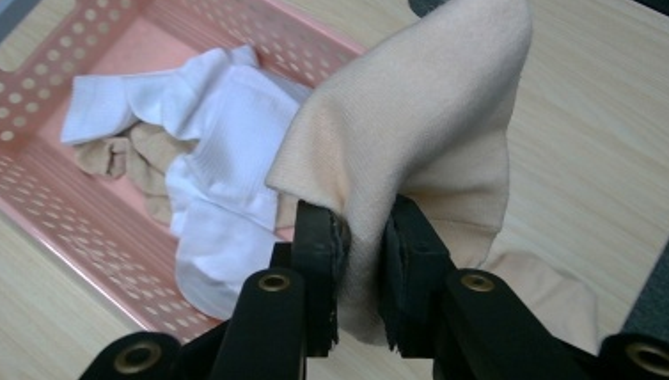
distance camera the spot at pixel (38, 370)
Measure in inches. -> About 11.0 inches.
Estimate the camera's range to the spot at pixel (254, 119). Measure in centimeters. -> About 29.9 centimeters.
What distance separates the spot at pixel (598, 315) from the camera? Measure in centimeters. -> About 28.1 centimeters.
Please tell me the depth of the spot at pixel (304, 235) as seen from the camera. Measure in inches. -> About 3.2 inches.
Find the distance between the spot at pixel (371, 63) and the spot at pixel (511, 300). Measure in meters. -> About 0.057 meters.
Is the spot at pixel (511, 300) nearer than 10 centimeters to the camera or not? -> Yes.
